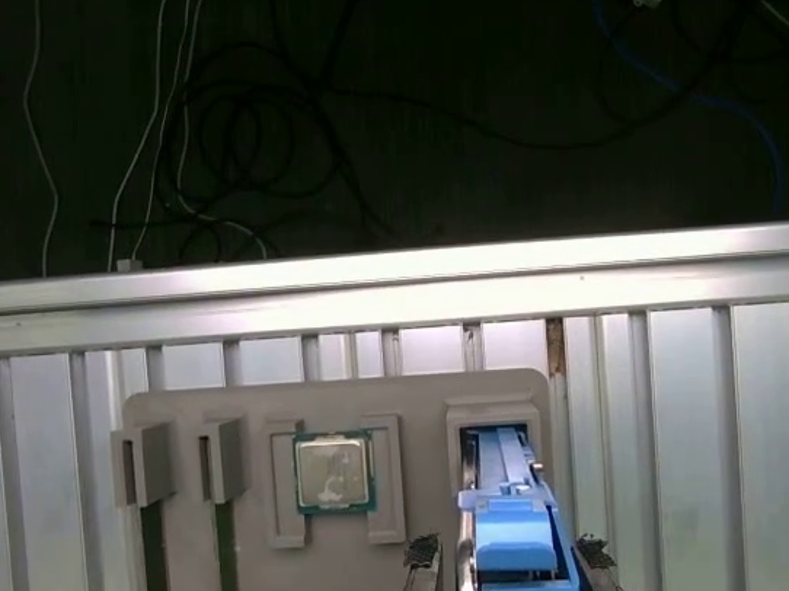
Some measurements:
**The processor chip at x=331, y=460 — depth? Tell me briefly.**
The camera sees the processor chip at x=331, y=460 at a depth of 0.262 m.

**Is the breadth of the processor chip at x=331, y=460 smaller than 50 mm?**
yep

